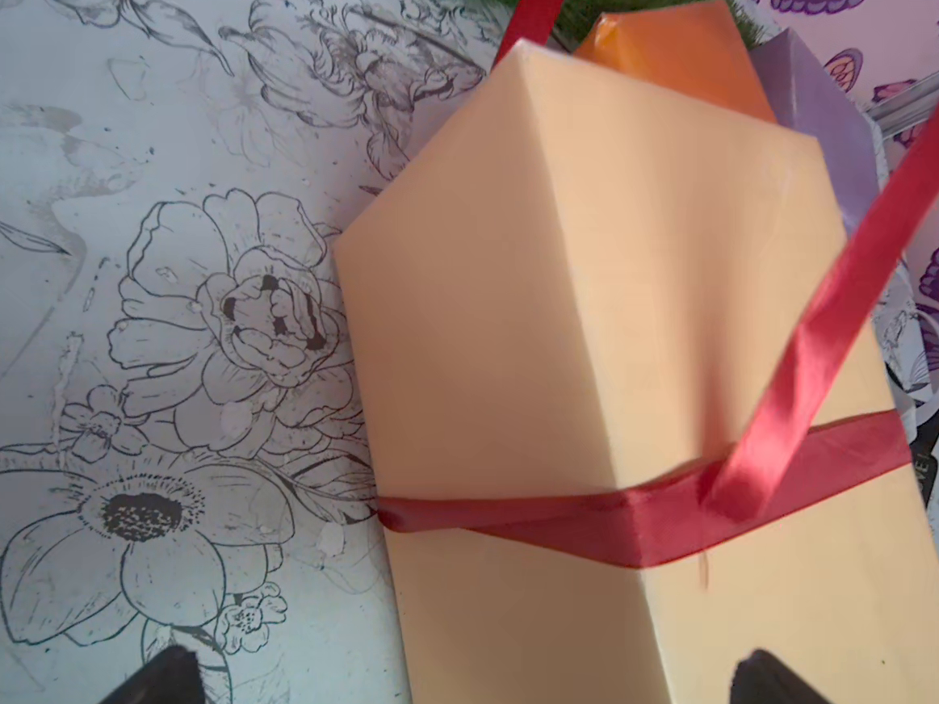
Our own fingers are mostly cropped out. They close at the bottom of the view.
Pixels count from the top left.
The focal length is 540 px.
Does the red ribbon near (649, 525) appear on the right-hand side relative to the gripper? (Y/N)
Y
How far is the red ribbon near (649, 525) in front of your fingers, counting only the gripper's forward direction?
about 33 mm
